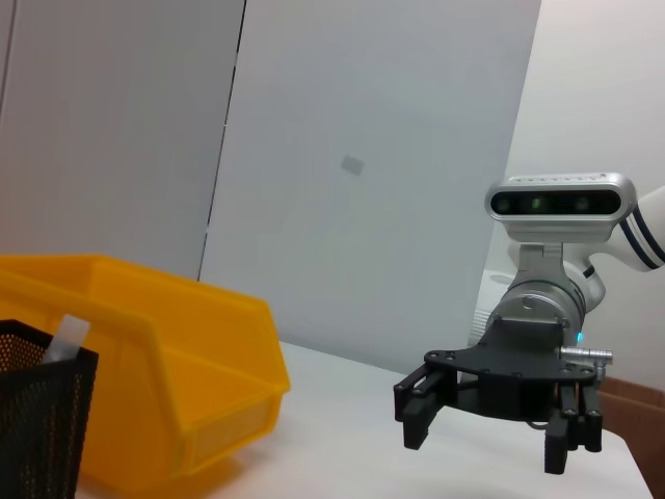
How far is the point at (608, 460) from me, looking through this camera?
66.3 centimeters
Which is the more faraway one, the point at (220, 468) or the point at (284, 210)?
The point at (284, 210)
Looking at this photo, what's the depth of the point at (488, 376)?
38.3 centimeters
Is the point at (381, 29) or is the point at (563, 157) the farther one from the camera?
The point at (563, 157)
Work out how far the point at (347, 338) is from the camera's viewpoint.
91.8 centimeters
